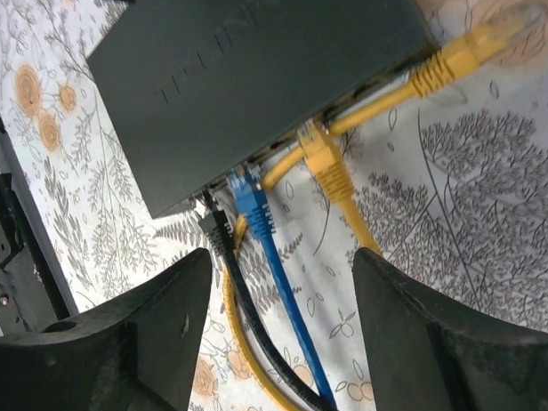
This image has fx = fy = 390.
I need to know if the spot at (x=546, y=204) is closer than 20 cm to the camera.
Yes.
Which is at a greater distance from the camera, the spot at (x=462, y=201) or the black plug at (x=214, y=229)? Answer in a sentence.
Out of the spot at (x=462, y=201) and the black plug at (x=214, y=229), the one further from the camera is the black plug at (x=214, y=229).
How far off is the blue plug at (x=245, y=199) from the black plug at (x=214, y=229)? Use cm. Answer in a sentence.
The real-world distance between the black plug at (x=214, y=229) and the blue plug at (x=245, y=199) is approximately 2.6 cm.
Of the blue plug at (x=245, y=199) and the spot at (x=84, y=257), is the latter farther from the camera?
Yes.
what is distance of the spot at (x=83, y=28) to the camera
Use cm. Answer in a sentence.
The spot at (x=83, y=28) is at a depth of 25.6 cm.
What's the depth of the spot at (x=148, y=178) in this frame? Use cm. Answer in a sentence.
The spot at (x=148, y=178) appears at a camera distance of 20.6 cm.
